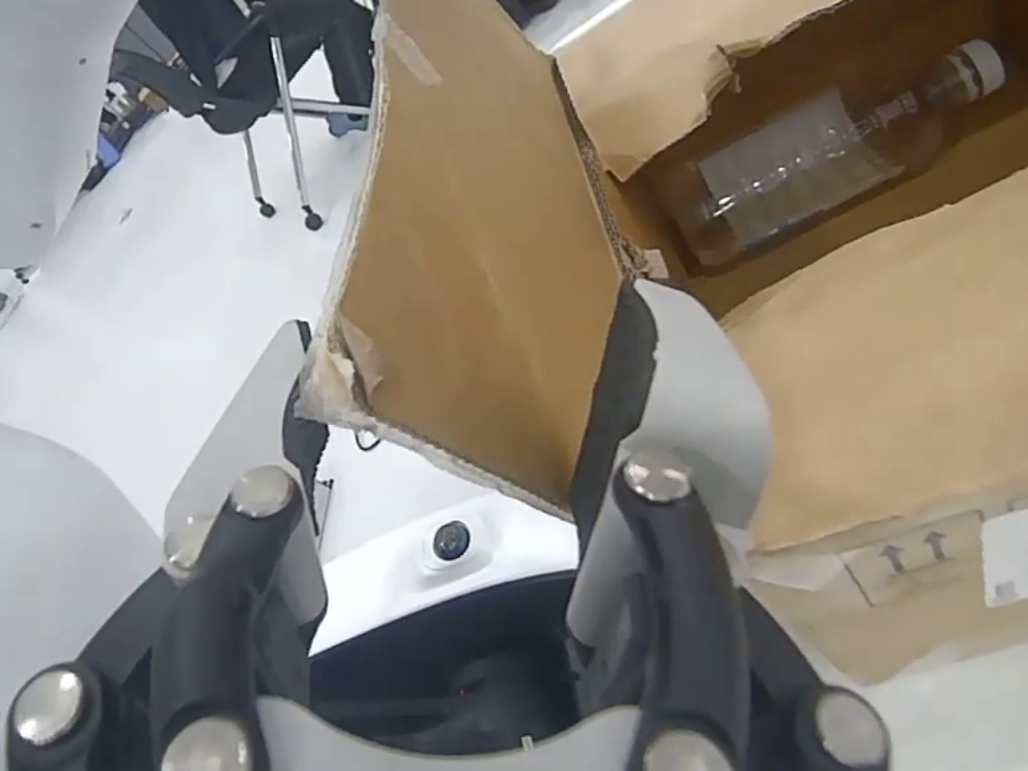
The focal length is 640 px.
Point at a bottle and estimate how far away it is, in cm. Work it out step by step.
Position in the image: (832, 148)
Edges: (814, 96), (861, 193)
Size in pixels = sqrt((861 - 814)^2 + (193 - 96)^2) = 108 px
True size: about 6.3 cm
Distance from the camera = focal length * true size / size in pixels = 640 * 6.3 / 108 = 37.3 cm
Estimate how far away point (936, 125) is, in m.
0.34
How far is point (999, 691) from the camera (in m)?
0.23
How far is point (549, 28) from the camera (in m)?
2.07
